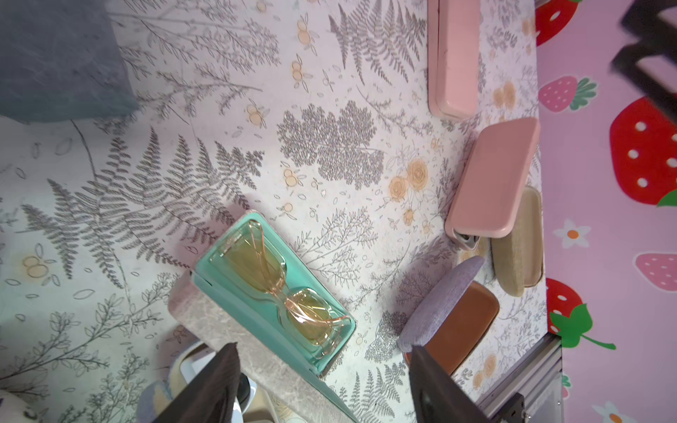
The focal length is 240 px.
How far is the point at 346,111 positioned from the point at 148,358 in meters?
0.27

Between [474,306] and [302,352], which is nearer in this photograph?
[302,352]

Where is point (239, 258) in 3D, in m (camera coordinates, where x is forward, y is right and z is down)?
(0.195, -0.075, 0.031)

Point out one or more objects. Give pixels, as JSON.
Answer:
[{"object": "teal-lined glasses case", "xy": [218, 280]}, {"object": "yellow glasses", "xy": [279, 289]}]

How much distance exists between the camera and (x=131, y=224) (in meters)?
0.17

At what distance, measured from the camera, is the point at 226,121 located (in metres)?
0.20

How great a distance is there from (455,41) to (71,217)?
0.42 m

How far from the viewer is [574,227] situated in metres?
0.51

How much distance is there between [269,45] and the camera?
0.713 ft

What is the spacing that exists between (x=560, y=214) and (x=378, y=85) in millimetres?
542

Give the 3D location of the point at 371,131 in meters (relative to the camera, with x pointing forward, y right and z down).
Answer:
(0.277, 0.048, -0.096)

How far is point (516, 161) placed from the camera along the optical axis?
29.9cm

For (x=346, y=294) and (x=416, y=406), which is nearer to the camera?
(x=416, y=406)

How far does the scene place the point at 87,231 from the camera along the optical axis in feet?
0.53

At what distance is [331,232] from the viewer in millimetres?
255

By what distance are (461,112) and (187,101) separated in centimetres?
32.0

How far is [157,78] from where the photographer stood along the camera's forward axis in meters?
0.18

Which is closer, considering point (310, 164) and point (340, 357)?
point (310, 164)
